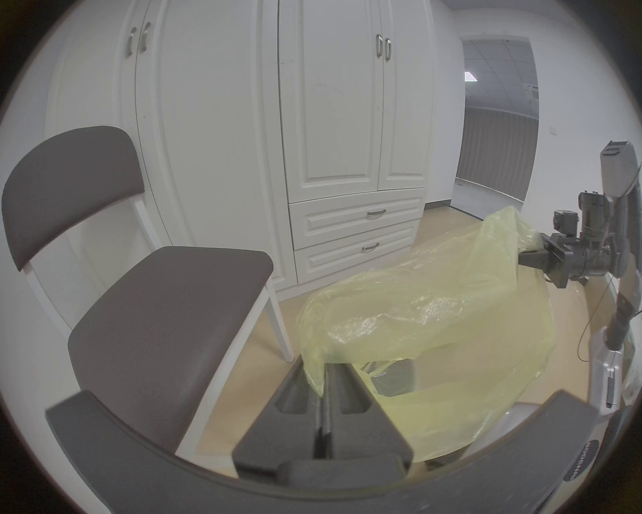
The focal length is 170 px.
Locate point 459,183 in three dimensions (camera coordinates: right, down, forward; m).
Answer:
(4.224, -2.236, 4.135)

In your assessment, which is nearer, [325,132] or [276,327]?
[276,327]

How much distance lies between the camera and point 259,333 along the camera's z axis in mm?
647

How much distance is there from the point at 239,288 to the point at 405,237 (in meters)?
0.983

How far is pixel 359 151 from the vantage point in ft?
1.886

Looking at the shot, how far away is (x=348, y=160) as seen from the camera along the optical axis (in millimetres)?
576

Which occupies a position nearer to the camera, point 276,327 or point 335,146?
point 276,327

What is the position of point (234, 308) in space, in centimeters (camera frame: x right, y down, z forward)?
(-11.6, 6.8, 21.4)

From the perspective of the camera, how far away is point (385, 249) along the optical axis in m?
0.940

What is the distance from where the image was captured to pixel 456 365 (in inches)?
18.44

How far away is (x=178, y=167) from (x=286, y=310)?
2.182ft

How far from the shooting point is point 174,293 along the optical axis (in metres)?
0.224

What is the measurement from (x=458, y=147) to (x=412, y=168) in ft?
6.166

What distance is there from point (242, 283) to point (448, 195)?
2.716 meters

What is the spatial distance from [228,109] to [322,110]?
28.2cm

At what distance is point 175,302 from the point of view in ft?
0.685

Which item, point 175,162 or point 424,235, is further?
point 424,235

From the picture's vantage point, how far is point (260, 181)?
1.586 ft

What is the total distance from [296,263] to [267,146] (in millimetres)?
440

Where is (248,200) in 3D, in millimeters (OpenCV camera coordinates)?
(-221, -174, 498)

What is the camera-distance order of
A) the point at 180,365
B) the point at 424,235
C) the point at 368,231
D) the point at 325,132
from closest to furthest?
the point at 180,365 → the point at 325,132 → the point at 368,231 → the point at 424,235

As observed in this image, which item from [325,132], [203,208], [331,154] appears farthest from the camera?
[331,154]

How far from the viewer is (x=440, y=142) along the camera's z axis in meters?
1.449
